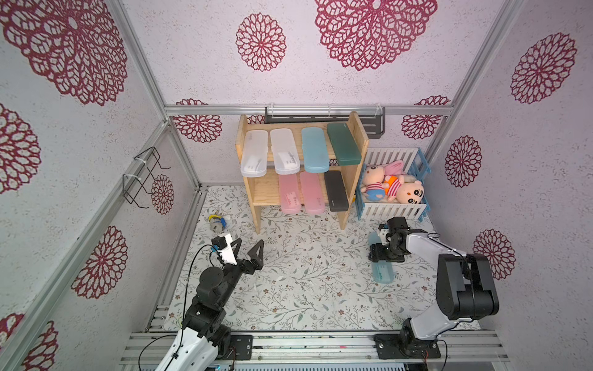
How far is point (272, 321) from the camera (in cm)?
81.3
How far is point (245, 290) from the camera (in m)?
0.880
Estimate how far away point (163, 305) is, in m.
0.865
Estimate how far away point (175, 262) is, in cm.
97.4
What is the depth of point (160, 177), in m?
0.958
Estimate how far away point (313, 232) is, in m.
1.049
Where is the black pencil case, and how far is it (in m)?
(337, 194), 0.896 m
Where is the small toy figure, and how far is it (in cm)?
(217, 224), 101.8 cm
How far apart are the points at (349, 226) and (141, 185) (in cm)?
84.3
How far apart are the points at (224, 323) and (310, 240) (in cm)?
46.2
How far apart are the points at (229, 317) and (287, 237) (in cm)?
38.8
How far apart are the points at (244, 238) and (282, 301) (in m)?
0.327
